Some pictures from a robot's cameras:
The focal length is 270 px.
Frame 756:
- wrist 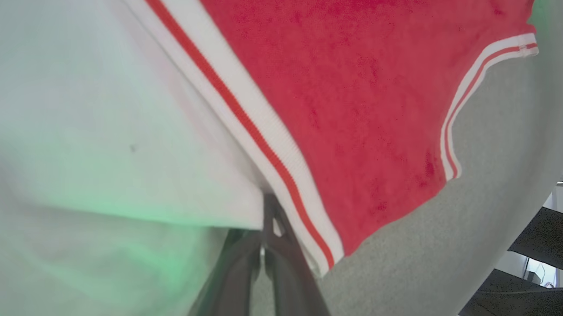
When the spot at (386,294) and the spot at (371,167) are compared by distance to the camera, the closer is the spot at (371,167).
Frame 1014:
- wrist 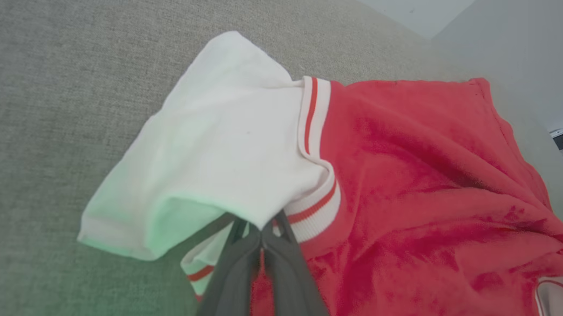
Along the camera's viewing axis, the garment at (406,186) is 17.9 cm out.
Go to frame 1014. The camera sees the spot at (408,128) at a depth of 18.3 cm.
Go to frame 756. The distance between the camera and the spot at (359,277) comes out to 15.5 cm.
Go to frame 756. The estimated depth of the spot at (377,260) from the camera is 16.1 cm.
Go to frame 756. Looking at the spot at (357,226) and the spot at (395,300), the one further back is the spot at (395,300).
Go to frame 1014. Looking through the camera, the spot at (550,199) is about 29.7 cm away.
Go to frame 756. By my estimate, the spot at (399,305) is 17.7 cm from the camera.
